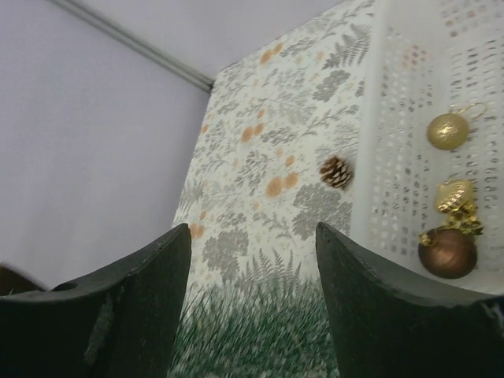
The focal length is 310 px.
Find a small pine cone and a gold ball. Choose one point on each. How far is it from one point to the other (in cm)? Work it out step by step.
Small pine cone: pixel (336, 173), depth: about 43.1 cm
Gold ball: pixel (449, 129), depth: about 31.3 cm
Difference in the image plane: about 9.4 cm
Depth difference = 43.1 - 31.3 = 11.8 cm
Distance = sqrt(difference in the image plane^2 + depth difference^2) = sqrt(9.4^2 + 11.8^2) = 15.1 cm
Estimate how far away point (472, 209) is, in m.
0.294
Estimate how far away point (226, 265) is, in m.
0.592
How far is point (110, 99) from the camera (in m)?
0.812
